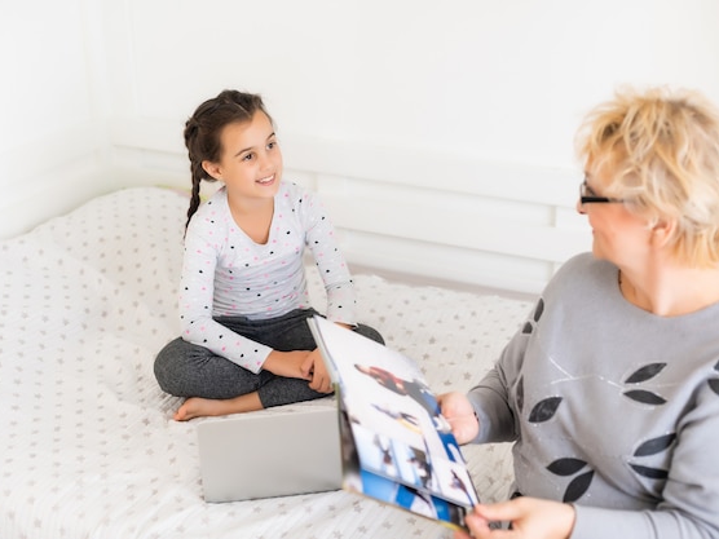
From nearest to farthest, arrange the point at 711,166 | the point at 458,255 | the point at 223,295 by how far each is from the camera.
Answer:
the point at 711,166
the point at 223,295
the point at 458,255

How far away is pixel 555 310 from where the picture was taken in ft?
4.16

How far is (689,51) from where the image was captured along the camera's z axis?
6.70 feet

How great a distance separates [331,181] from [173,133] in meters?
0.48

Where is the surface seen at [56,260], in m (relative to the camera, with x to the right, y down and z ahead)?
(-0.69, -0.02, 2.24)

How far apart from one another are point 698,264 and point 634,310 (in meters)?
0.10

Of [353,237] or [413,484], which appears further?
[353,237]

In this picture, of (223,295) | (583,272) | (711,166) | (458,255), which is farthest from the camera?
(458,255)

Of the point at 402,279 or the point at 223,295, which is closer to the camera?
the point at 223,295

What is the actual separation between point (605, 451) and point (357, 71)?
4.68 ft

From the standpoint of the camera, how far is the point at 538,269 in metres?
2.35

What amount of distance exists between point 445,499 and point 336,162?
1.43m

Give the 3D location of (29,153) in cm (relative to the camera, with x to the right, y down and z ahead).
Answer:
(-83, -29, 246)

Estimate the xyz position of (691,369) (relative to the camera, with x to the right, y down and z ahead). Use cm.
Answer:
(38, 11, 111)

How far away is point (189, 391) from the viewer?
6.06 feet

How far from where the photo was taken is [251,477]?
1.54 m

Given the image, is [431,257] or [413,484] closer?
[413,484]

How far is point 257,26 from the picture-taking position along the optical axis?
8.08 ft

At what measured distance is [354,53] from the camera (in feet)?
7.79

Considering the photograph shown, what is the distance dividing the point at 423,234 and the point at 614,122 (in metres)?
1.31

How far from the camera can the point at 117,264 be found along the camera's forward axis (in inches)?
92.6

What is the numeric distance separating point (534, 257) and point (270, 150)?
771mm

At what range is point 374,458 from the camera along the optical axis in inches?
41.4
